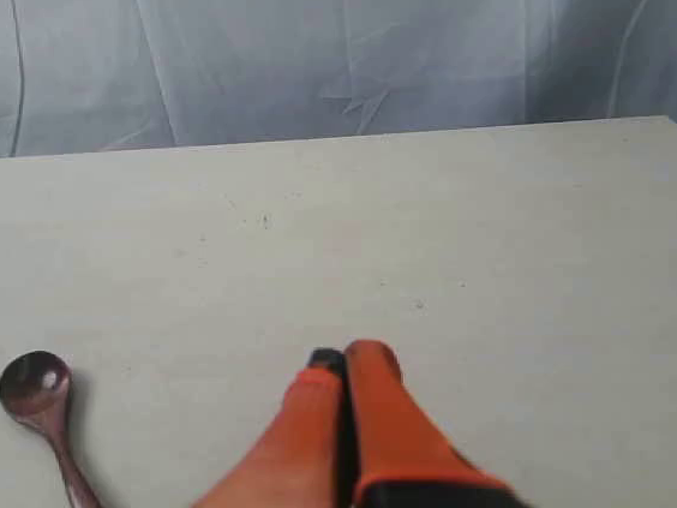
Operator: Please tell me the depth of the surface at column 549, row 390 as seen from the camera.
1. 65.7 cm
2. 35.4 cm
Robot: 2. 35.4 cm
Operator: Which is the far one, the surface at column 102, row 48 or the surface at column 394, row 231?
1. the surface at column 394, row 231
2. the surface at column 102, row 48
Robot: 2. the surface at column 102, row 48
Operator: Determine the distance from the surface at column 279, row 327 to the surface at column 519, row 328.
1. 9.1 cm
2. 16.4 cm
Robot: 2. 16.4 cm
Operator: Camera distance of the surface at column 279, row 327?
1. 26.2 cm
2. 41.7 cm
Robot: 2. 41.7 cm
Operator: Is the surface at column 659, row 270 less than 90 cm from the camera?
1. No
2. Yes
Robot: 2. Yes
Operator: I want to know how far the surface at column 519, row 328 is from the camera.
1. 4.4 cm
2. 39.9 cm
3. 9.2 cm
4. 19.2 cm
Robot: 2. 39.9 cm
